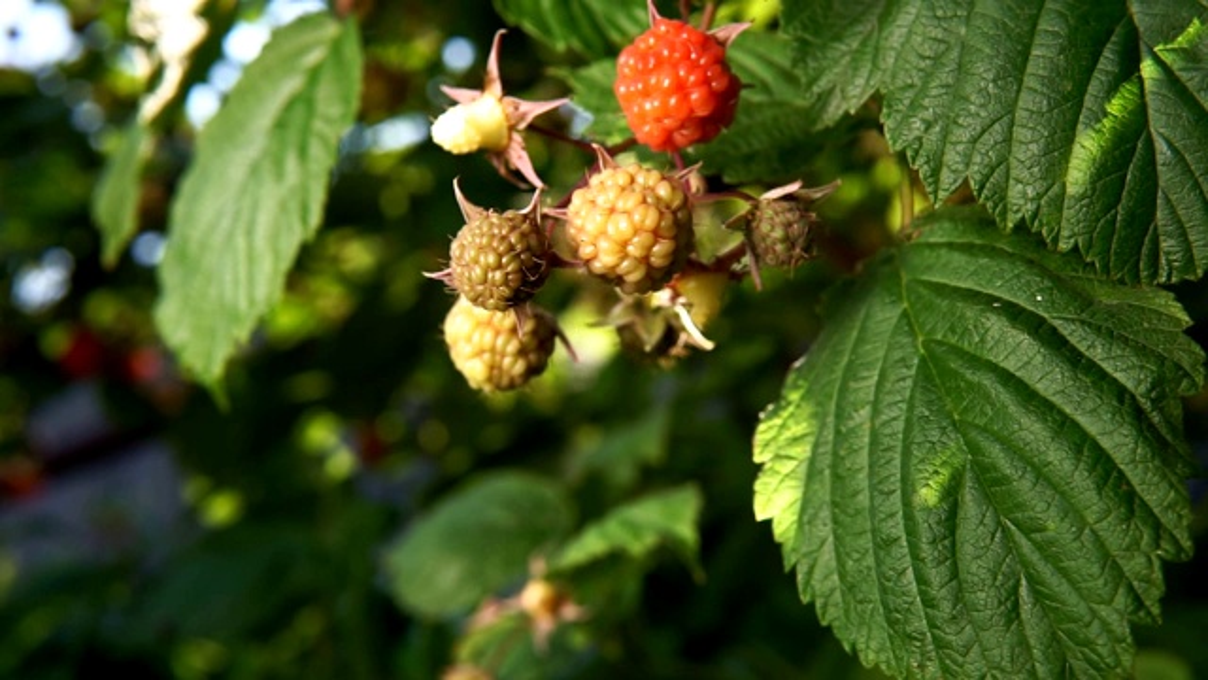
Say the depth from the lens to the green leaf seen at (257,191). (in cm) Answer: Approx. 37.0 cm.
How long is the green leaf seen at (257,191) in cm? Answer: Approx. 6.7 cm.
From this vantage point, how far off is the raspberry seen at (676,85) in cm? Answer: Approx. 27.5 cm.
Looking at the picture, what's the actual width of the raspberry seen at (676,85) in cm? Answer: Approx. 1.8 cm.
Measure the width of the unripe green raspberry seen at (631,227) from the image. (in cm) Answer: Approx. 1.6 cm.
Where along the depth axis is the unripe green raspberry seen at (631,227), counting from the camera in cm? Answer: Approx. 26.3 cm.
